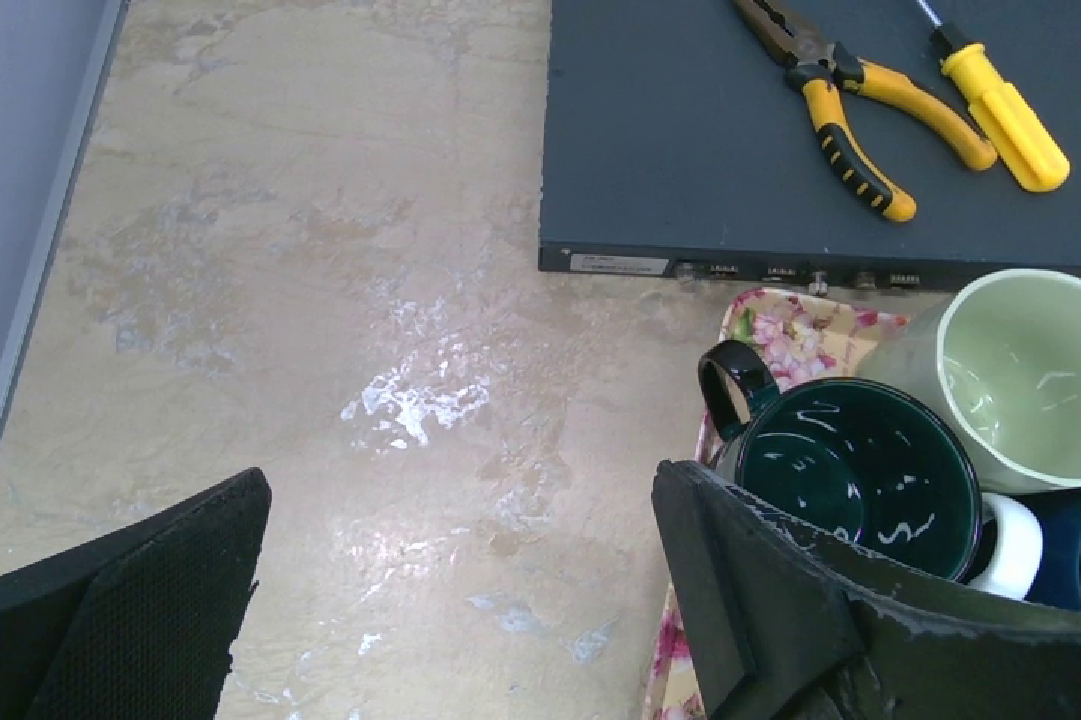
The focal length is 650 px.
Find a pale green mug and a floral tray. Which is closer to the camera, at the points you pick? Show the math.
Pale green mug: pixel (1012, 356), depth ≈ 29.3 cm
Floral tray: pixel (812, 334), depth ≈ 34.3 cm
Depths: 29.3 < 34.3
Closer: pale green mug
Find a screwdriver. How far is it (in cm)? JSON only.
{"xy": [1012, 127], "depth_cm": 30.9}
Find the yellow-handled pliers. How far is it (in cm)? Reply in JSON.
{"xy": [826, 68], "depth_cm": 32.7}
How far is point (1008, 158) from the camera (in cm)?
31.4
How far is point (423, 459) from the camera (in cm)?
33.8
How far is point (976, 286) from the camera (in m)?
0.26
